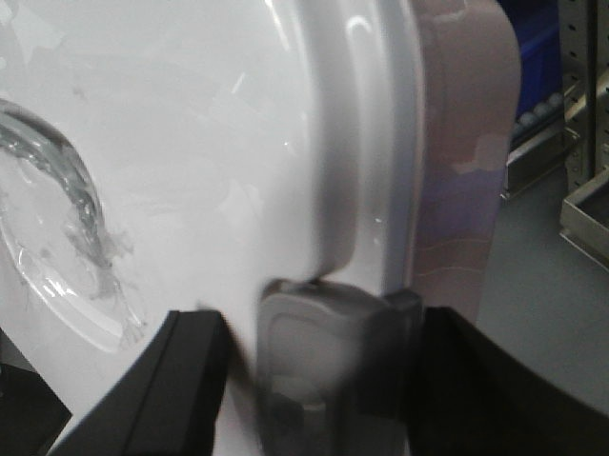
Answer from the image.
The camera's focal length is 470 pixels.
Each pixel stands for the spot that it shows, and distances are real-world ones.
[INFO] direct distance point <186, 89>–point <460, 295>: 0.076 m.
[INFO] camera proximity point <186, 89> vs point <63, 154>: Point <186, 89>.
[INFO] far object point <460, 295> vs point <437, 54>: Point <460, 295>.
